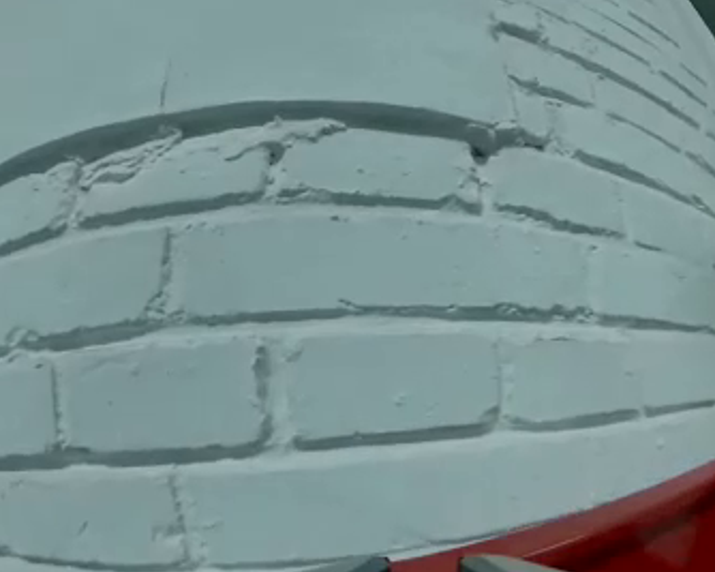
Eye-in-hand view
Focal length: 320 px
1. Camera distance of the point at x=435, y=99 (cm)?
~20.0 cm
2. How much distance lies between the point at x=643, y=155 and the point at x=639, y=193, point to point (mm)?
~49 mm
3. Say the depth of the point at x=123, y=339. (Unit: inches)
~5.9 in
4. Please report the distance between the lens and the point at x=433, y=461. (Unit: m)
~0.142 m
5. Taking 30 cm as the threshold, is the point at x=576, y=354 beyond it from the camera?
no
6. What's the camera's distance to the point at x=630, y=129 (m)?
~0.229 m
